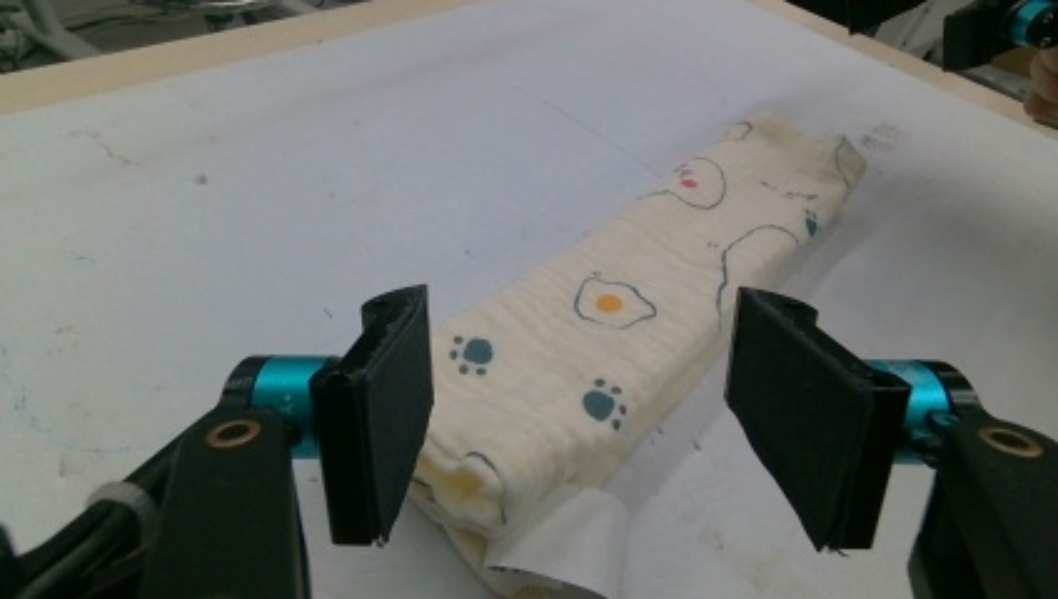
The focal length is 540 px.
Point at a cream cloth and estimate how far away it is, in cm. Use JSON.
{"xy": [570, 360], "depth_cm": 18.1}
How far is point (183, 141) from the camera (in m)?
0.27
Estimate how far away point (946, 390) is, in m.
0.08
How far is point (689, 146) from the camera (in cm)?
33.5
